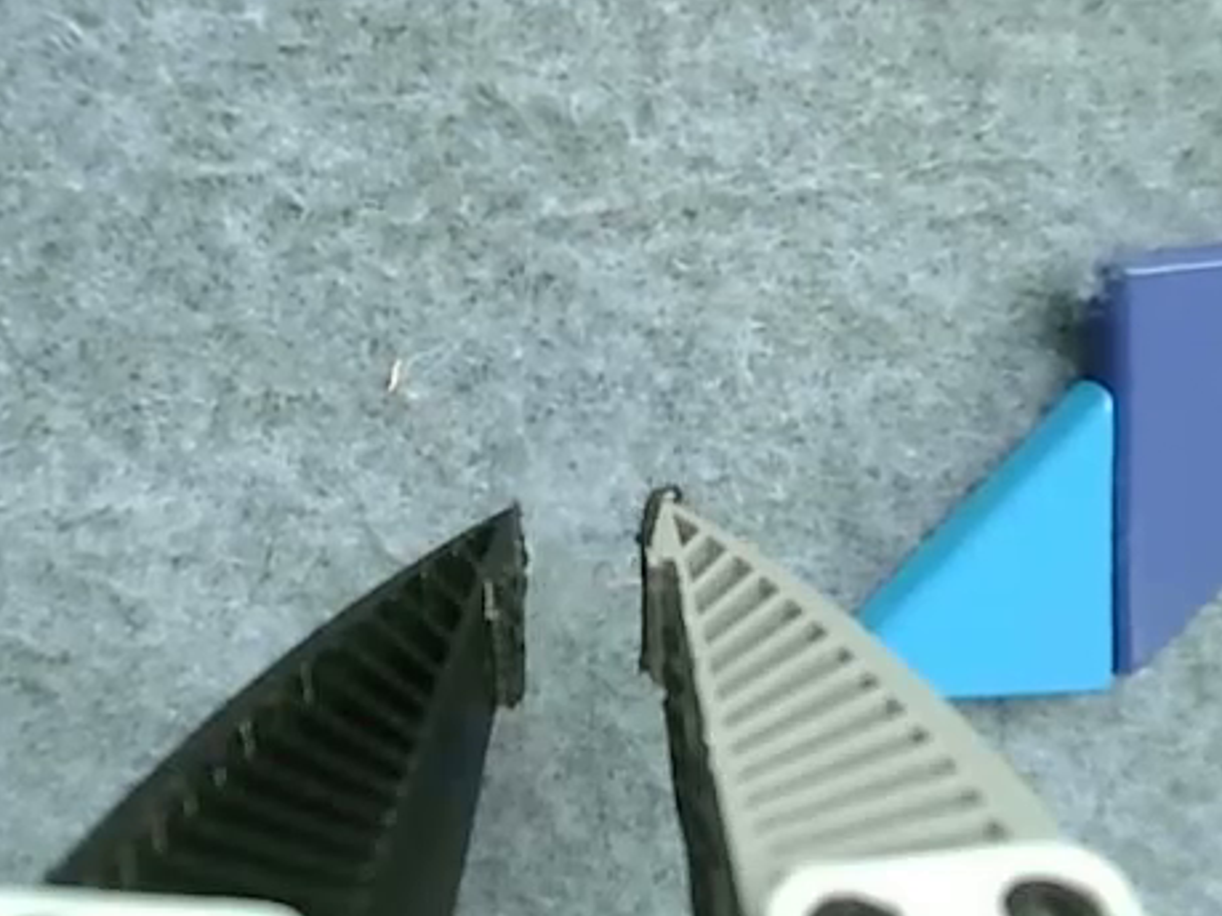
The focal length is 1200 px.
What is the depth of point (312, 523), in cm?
14.1
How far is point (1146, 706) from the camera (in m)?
0.143
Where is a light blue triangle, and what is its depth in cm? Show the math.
Position in the image: (999, 608)
Opposite edges: (971, 495), (1111, 631)
Apparent span = sqrt((1111 - 971)**2 + (631 - 495)**2) = 195 px
True span ~ 2.1 cm
Depth = focal length * true span / apparent span = 1200 * 2.1 / 195 = 12.9 cm
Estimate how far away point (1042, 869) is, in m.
0.072
